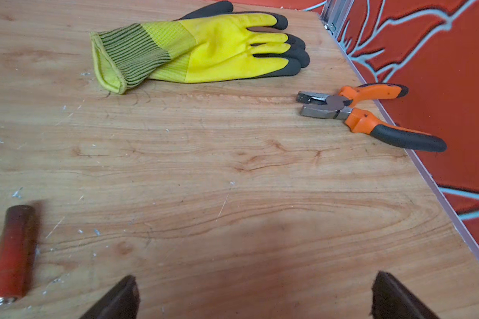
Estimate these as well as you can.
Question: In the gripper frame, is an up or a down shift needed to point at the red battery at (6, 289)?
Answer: down

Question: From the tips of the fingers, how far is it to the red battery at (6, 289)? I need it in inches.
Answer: 5.3in

